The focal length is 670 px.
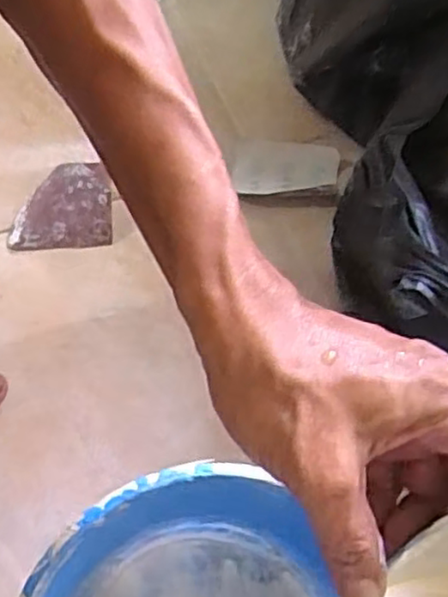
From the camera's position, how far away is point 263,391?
0.242 metres

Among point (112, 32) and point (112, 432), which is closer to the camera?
point (112, 32)

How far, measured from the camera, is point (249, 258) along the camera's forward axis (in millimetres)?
257

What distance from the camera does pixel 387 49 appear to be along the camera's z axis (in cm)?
58.6

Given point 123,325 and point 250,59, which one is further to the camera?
point 250,59

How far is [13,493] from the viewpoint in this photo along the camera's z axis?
52.1 cm

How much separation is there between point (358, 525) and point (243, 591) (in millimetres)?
299

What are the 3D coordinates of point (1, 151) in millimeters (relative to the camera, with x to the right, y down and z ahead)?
(-222, -145, 644)

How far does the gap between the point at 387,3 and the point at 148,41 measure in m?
0.283

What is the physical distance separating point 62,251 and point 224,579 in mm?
305

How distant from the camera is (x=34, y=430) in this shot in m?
0.544

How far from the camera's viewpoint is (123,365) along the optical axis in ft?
1.860

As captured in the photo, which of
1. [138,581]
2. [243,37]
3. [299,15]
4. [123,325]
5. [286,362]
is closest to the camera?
[286,362]

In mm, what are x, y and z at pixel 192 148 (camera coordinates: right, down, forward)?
(-13, -59, 259)

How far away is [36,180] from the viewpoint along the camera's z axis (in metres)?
0.629

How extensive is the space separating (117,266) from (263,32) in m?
0.322

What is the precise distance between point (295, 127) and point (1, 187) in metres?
0.297

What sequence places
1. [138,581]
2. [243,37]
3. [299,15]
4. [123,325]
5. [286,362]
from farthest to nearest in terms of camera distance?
[243,37], [299,15], [123,325], [138,581], [286,362]

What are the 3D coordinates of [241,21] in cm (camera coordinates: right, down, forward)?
(1.9, -31.0, 73.7)

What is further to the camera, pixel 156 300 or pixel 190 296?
pixel 156 300

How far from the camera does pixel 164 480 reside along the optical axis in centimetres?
34.9

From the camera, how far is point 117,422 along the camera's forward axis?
54.8 cm

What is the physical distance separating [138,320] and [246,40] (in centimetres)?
34.4
